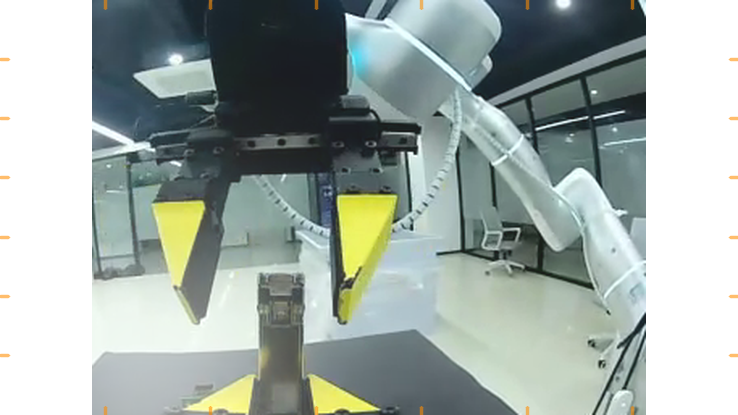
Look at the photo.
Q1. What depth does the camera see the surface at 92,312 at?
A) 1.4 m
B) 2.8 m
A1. B

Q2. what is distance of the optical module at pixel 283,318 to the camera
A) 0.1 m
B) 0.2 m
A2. A

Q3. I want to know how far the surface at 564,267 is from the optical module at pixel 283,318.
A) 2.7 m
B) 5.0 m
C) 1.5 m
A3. B

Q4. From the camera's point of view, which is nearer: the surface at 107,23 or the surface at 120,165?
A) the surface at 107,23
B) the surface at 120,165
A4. A

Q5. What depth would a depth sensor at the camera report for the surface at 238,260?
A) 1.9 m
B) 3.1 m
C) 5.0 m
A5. C

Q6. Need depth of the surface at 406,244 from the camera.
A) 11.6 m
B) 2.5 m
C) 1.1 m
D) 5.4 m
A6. B

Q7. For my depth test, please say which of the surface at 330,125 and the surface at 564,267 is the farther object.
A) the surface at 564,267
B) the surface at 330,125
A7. A

